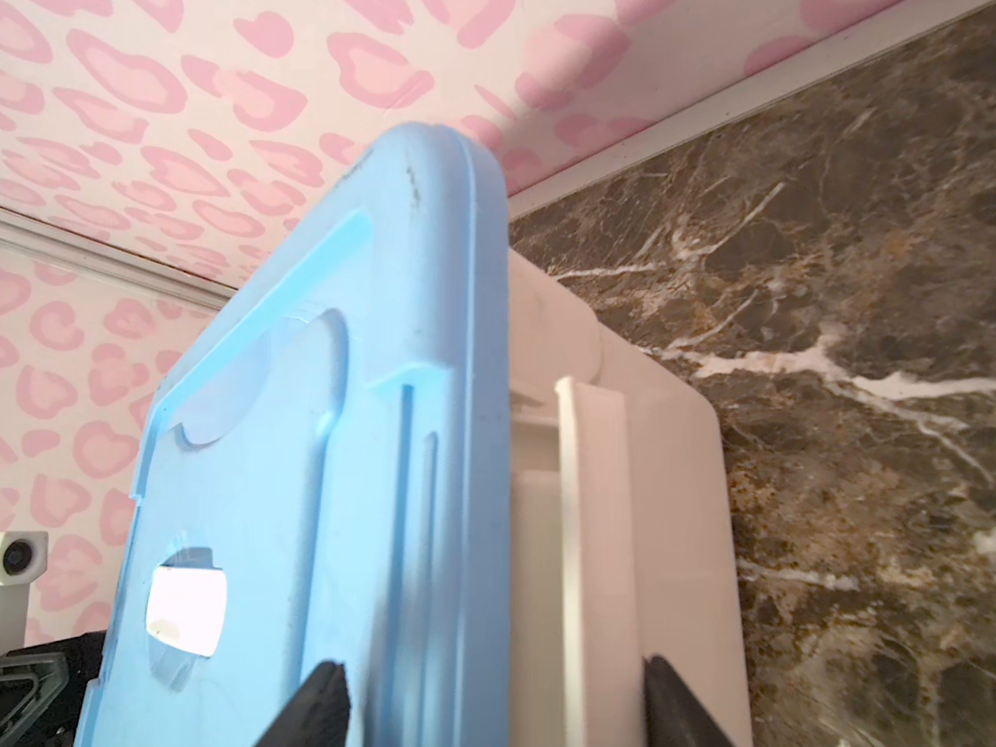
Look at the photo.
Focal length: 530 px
What's the spacing between the jaw tips and the blue-lidded box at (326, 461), in centimetres? Answer in JSON.
Answer:
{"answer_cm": 6.7}
